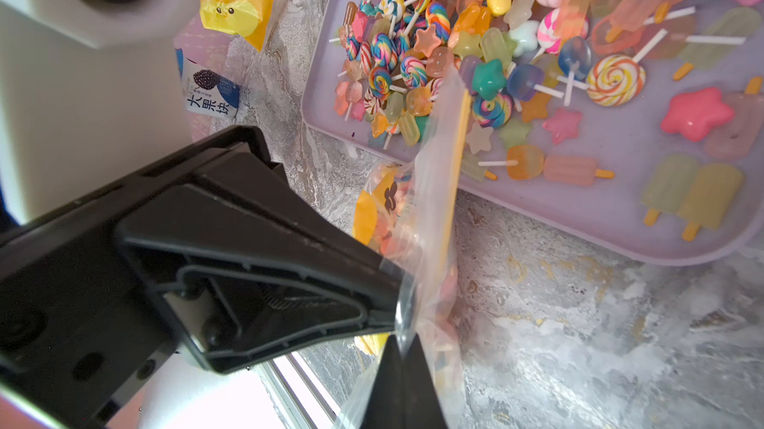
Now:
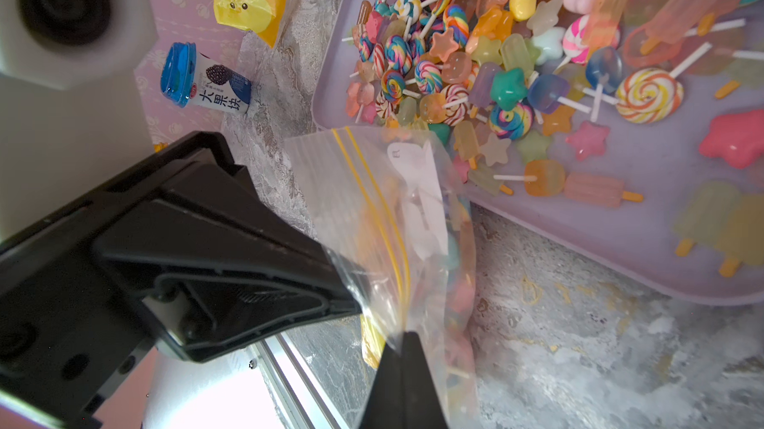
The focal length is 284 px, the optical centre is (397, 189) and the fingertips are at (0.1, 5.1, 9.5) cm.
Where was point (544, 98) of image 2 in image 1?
[521, 87]
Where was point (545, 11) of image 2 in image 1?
[519, 5]
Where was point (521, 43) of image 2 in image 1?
[498, 36]
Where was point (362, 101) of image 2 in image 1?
[351, 99]
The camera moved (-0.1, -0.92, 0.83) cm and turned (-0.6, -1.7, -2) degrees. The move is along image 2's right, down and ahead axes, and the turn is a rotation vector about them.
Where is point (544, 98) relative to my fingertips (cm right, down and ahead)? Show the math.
Same point in image 1: (521, 87)
Lens distortion: small
Corrected for the turn = (521, 87) rotated by (0.6, 1.7, 2) degrees = (535, 87)
Shift in y = 87 − 98 = -11 px
Pixels from centre = 87 − 189 = -102 px
Depth = (focal length × move down − pixels from centre × move ahead) / shift = (284 × (-0.92) − (-102) × 0.83) / (-11) = (-261.28 − (-84.66)) / (-11) = -176.62 / (-11) = 16.1 cm
Right of the camera ≈ 8.4 cm
Down from the camera ≈ -4.7 cm
From the fingertips = (right, down, depth) − fingertips = (8.4, -4.7, 16.1) − (0.1, 5.1, 9.5) = (8.3, -9.8, 6.6) cm
Would the fingertips close on that exact spot? no
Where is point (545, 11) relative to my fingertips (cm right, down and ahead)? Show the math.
Same point in image 1: (519, 5)
Lens distortion: small
Corrected for the turn = (519, 5) rotated by (0.6, 1.7, 2) degrees = (537, 3)
Shift in x = 537 − 545 = -8 px, too small to triangulate
Depth by eye ≈ 17.2 cm
Right of the camera ≈ 8.9 cm
Down from the camera ≈ -10.1 cm
From the fingertips = (right, down, depth) − fingertips = (8.9, -10.1, 17.2) − (0.1, 5.1, 9.5) = (8.8, -15.2, 7.7) cm
Would the fingertips close on that exact spot? no
